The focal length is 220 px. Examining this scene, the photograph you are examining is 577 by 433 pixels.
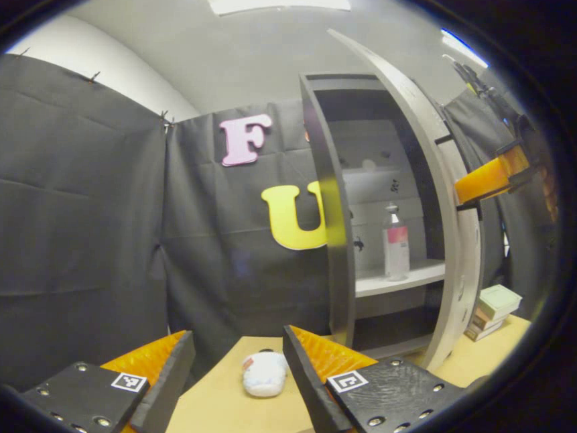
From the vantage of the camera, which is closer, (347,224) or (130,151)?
(347,224)

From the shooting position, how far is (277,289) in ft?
2.848

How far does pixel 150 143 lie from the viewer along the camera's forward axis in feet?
3.177

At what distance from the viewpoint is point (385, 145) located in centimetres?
78.1

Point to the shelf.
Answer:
(400, 280)

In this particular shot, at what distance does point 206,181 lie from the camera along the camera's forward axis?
1.015 metres

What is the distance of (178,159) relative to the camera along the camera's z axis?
41.64 inches

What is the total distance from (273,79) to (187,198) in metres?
2.207

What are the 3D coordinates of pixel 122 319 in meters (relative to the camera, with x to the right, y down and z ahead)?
(-0.622, 0.471, 0.560)

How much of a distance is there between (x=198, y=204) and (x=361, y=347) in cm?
96.1

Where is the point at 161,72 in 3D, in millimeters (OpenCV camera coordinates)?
(-1297, -1946, 1594)

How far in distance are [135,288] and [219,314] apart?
1.390 feet

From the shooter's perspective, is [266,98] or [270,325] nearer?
[270,325]

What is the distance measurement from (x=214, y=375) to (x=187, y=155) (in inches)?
47.02

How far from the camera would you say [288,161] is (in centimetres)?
102.8

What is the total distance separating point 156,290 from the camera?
0.814m

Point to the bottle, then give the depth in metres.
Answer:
(395, 242), 0.470 metres

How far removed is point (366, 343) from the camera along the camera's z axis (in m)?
0.462

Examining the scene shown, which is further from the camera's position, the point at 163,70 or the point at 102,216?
the point at 163,70
